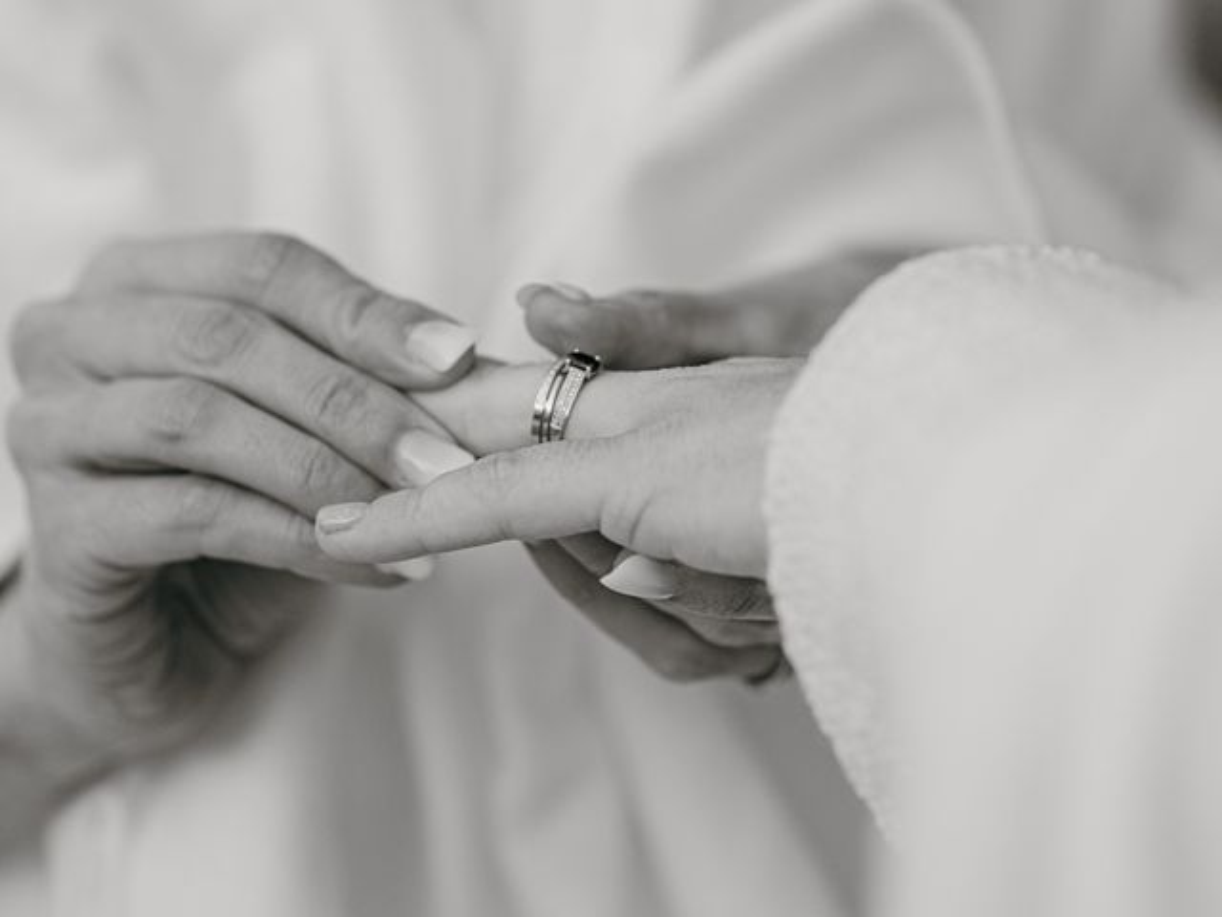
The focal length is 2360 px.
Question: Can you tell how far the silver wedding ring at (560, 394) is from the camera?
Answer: 47.9 cm.

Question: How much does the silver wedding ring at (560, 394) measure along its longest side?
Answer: 2.0 cm.

